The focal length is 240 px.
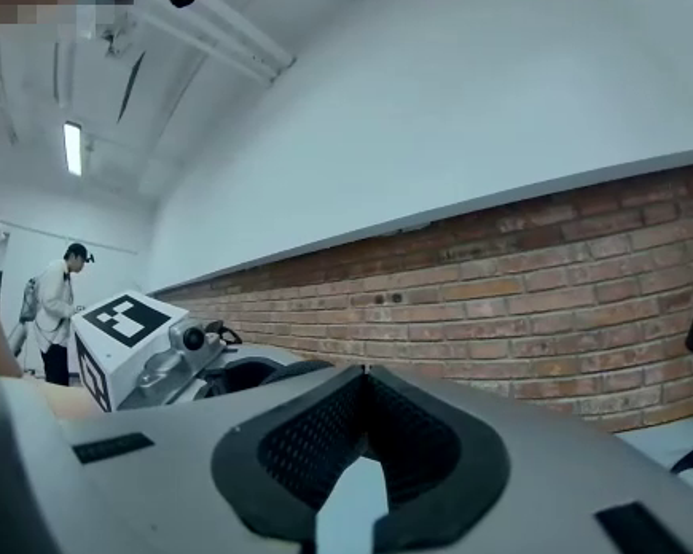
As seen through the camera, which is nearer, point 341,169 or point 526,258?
point 526,258

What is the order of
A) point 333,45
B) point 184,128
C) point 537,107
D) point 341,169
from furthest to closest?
point 184,128 > point 333,45 > point 341,169 > point 537,107

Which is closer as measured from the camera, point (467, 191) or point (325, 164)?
point (467, 191)

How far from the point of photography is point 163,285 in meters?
2.554

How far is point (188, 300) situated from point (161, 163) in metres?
1.879

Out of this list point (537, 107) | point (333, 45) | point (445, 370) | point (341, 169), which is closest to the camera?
point (537, 107)

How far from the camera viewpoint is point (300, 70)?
3.751ft

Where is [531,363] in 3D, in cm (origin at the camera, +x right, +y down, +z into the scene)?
(48.5, 24.4, 52.7)

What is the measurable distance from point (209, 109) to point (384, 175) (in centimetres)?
222.5

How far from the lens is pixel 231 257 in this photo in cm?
135.0

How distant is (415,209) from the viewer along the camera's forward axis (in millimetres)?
644

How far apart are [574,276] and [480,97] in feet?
1.862

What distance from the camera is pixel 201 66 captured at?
1390mm

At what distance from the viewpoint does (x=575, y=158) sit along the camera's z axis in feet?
1.239

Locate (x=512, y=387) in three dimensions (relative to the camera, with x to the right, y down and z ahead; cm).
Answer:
(44.4, 31.5, 55.1)

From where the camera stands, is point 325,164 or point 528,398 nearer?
point 528,398

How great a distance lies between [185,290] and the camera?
2370mm

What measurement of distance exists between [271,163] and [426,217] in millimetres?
916

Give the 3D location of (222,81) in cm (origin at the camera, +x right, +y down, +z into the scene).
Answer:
(-109.9, -161.4, 156.8)

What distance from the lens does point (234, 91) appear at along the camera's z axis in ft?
5.514

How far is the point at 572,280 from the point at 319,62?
4.972 feet

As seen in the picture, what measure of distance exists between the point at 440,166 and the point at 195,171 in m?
2.522

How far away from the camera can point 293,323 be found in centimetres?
114.5
